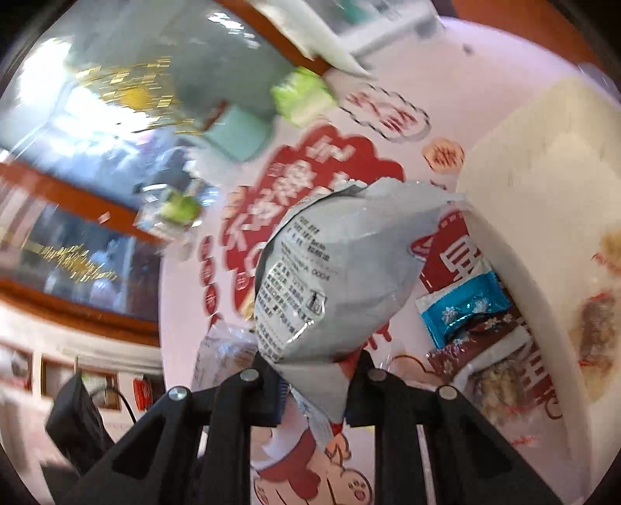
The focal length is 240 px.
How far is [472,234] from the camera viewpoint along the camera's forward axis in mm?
169

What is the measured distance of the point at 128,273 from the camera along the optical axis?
124.5 cm

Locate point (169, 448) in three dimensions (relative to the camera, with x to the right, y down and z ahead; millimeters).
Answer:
(-40, 51, 43)

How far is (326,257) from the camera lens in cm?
7.0

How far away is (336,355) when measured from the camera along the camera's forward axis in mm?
78

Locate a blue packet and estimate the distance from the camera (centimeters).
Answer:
(462, 307), 16.1 centimeters

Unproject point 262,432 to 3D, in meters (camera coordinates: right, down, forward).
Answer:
(-0.069, 0.231, 0.269)

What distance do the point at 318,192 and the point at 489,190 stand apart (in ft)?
0.799

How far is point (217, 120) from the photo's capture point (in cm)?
38.5

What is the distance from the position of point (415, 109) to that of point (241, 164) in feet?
1.323

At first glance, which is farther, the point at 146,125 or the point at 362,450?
the point at 146,125

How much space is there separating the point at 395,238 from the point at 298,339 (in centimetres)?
4.3

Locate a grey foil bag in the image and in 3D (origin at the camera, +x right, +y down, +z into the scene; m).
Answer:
[342, 272], at (0.009, 0.001, 0.069)

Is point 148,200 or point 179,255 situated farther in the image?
point 179,255

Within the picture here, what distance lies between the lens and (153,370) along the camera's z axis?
1.173m

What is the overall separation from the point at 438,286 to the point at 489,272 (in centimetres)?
5.3

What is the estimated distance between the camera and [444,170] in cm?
22.0

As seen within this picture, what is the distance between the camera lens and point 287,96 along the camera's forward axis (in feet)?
1.172

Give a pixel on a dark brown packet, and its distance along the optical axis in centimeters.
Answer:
(477, 342), 14.7 centimeters

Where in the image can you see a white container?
(543, 163)

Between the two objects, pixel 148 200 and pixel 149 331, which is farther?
pixel 149 331
